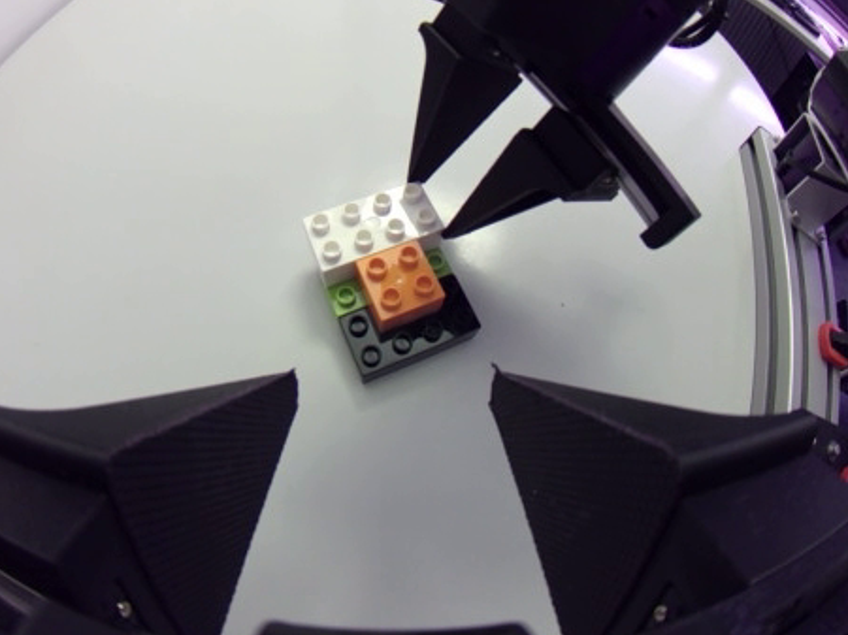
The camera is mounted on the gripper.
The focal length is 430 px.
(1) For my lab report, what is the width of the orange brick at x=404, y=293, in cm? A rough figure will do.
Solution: Something like 3 cm.
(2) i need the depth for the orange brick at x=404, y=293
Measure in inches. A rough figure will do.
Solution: I'd estimate 8 in.
